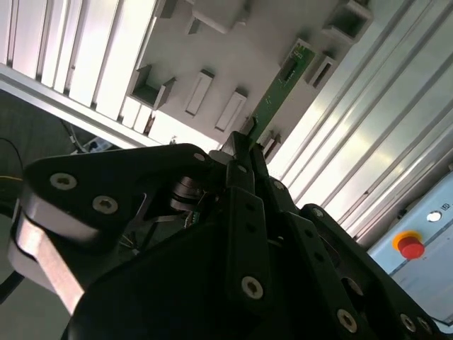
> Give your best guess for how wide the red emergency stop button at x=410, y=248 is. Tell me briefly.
The red emergency stop button at x=410, y=248 measures 1.1 inches across.
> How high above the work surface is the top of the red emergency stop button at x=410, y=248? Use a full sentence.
Measured up from the work surface, the highest point of the red emergency stop button at x=410, y=248 is at 2.4 inches.
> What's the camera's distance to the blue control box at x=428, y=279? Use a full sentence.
The z-distance from the camera to the blue control box at x=428, y=279 is 16.3 inches.
